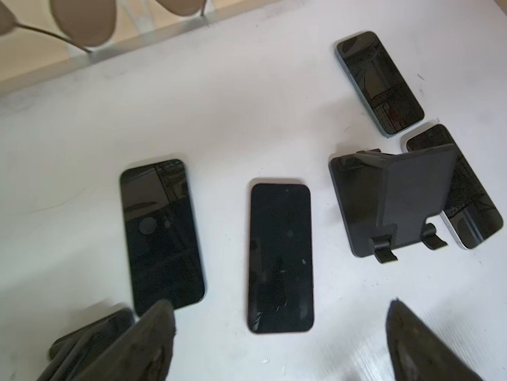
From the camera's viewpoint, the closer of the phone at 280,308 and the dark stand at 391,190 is the dark stand.
